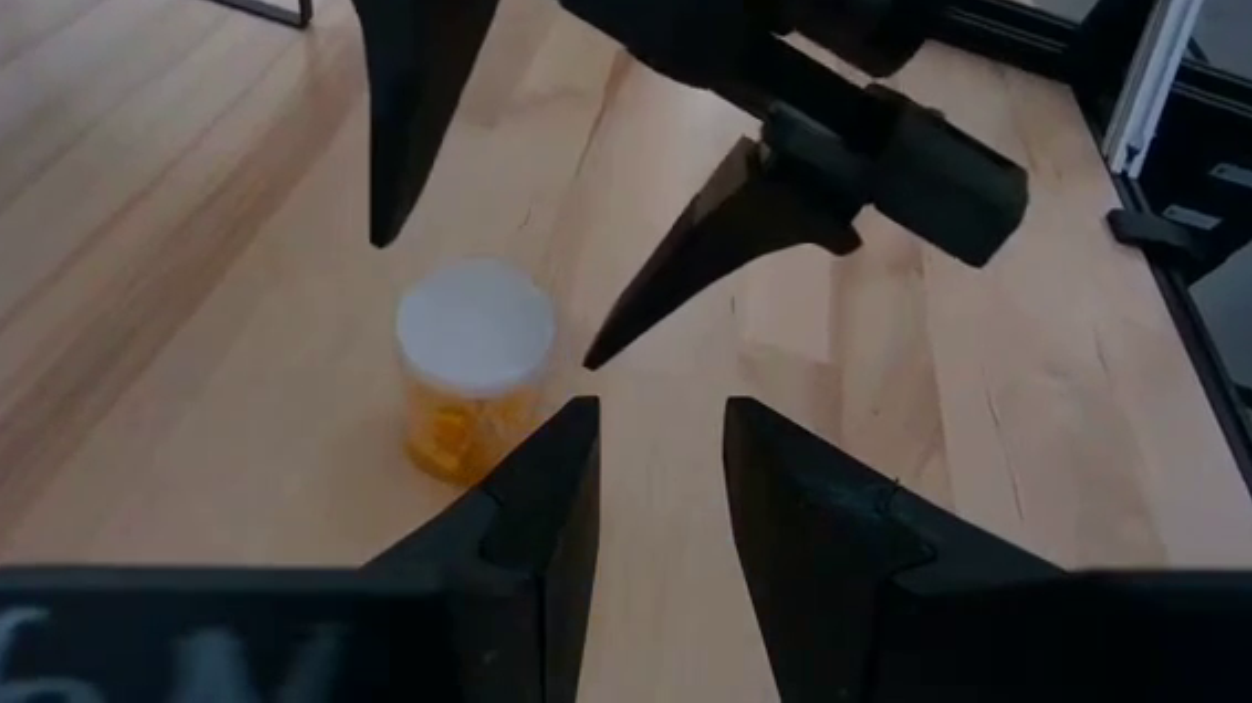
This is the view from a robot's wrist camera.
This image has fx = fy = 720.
How broad is the white cap? Give it in inches.
Answer:
1.7 in.
